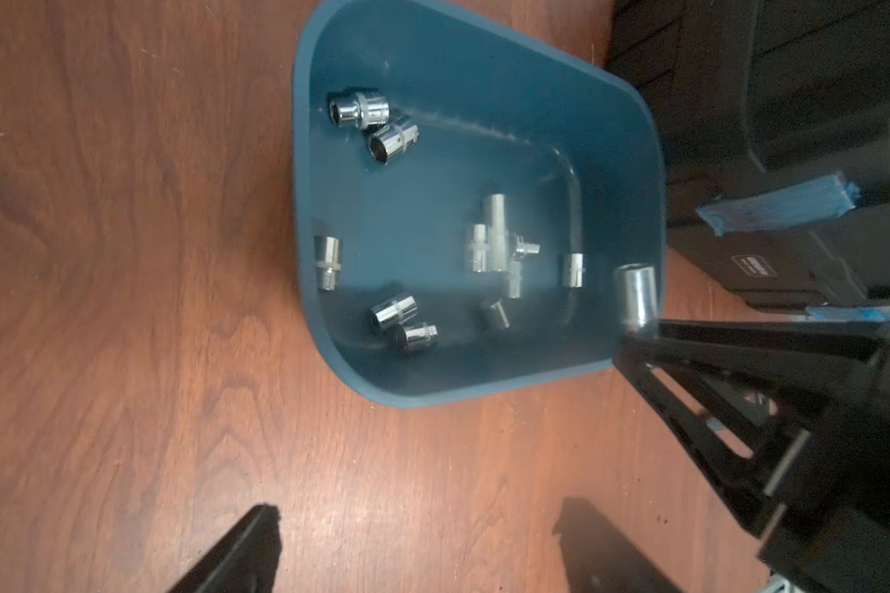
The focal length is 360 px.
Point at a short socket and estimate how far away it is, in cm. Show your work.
Position in the image: (396, 135)
Edges: (370, 153), (416, 124)
Size in the image = √((416 - 370)² + (153 - 124)²) = 54 px
Actual size ≈ 3.2 cm
Distance from the camera = focal length · actual size / size in the image = 360 · 3.2 / 54 = 21.3 cm
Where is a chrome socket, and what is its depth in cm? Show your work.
Position in the image: (357, 108)
Edges: (329, 112), (389, 109)
Size in the image = √((389 - 329)² + (112 - 109)²) = 60 px
Actual size ≈ 3.3 cm
Distance from the camera = focal length · actual size / size in the image = 360 · 3.3 / 60 = 19.8 cm
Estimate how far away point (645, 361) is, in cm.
17.3
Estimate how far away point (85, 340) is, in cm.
15.3
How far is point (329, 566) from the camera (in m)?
0.207
